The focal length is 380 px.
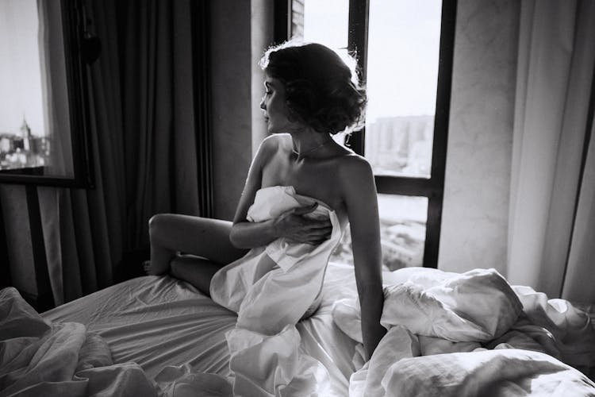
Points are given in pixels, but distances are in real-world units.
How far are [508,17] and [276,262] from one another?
145cm

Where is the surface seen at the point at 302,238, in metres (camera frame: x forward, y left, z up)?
(1.16, -0.02, -0.12)

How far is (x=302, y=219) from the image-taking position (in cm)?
116

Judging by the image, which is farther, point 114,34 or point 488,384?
point 114,34

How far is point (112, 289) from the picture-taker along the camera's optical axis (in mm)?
1361

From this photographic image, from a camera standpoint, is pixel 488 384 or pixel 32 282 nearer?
pixel 488 384

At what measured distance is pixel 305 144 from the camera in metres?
1.28

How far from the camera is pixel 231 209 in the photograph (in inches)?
91.6

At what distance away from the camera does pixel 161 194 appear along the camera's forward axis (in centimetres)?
241

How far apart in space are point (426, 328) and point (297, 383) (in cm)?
34

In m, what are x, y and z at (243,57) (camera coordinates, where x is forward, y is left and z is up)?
(2.16, 0.31, 0.81)

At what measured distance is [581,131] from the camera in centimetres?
147

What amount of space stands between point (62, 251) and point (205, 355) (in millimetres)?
1673

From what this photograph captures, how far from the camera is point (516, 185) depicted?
5.32ft

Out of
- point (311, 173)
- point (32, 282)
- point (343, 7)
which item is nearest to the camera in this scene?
point (311, 173)

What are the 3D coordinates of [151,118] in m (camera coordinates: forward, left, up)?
(2.36, 0.92, 0.50)

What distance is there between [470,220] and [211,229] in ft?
3.91

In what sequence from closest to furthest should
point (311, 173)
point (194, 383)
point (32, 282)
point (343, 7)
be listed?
point (194, 383), point (311, 173), point (343, 7), point (32, 282)

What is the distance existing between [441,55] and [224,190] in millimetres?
1424

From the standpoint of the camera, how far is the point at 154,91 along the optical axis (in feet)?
7.75

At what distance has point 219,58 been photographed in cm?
224

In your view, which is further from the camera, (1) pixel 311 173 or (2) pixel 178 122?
(2) pixel 178 122

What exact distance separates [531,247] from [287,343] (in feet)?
3.88
